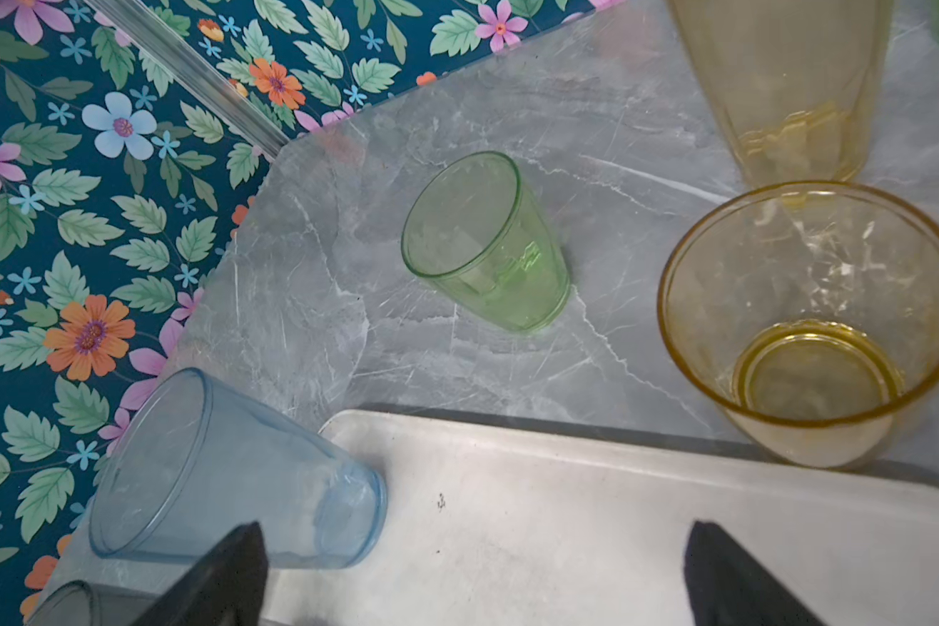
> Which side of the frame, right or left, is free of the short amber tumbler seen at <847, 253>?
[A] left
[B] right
A
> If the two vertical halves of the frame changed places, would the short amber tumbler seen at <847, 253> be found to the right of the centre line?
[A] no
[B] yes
A
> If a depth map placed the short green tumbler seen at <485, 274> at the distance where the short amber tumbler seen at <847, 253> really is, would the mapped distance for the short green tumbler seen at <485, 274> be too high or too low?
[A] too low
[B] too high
A
